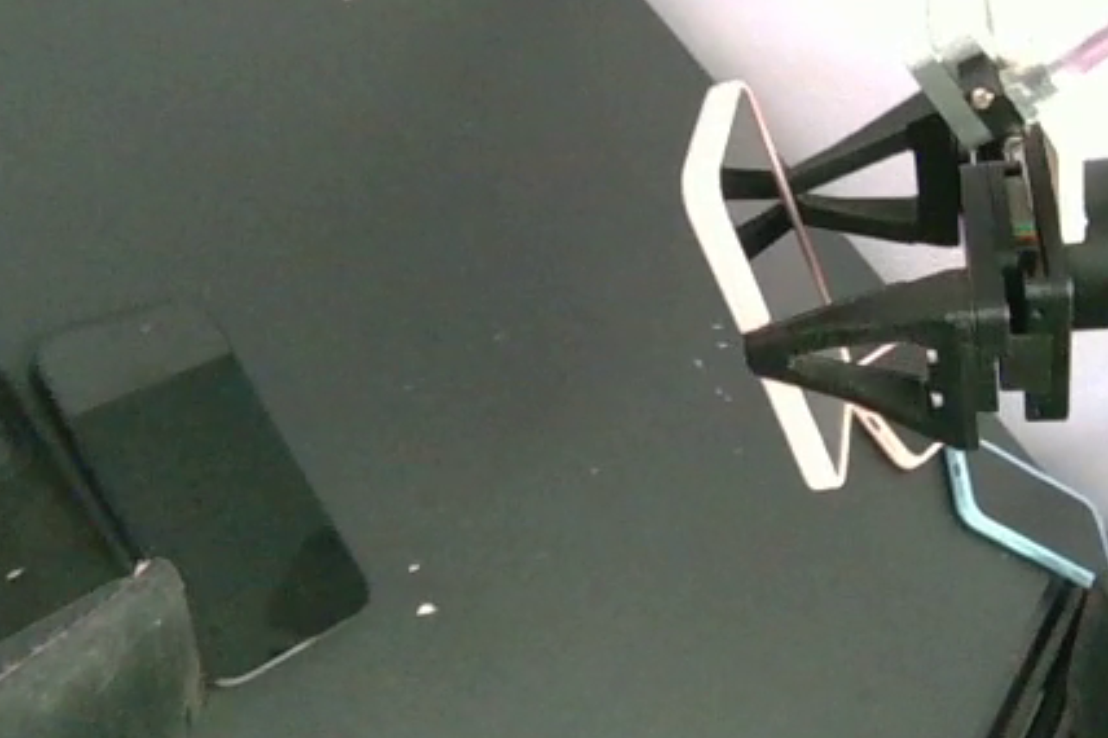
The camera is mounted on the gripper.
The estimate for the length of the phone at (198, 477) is 14.7 cm.
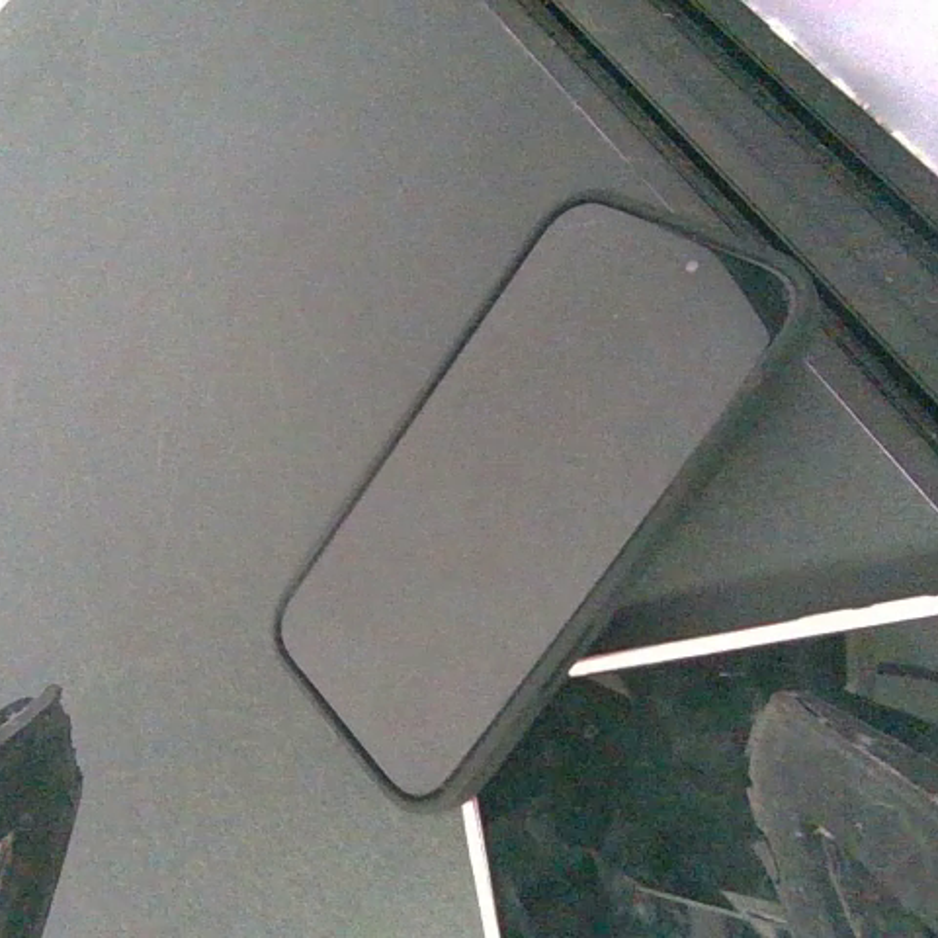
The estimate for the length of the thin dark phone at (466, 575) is 15.1 cm.
